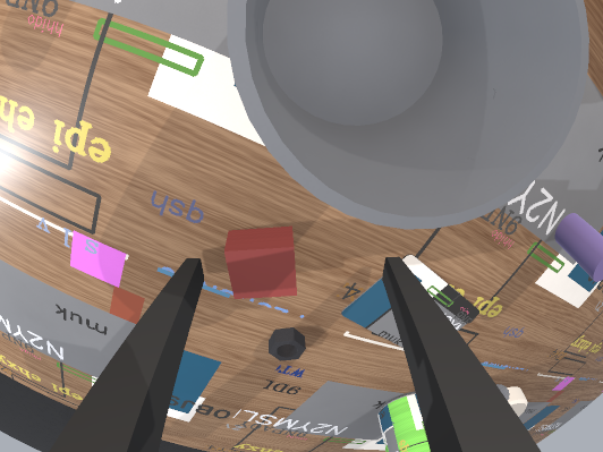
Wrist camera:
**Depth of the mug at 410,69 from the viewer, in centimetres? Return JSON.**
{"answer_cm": 11.9}

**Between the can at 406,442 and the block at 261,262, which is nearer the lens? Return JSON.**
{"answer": "block"}

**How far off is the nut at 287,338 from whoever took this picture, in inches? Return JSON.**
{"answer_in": 7.4}

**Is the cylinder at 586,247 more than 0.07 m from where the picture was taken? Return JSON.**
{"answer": true}

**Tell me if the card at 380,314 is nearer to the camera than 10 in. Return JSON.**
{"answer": true}

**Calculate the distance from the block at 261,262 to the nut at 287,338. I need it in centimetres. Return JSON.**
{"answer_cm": 6.4}

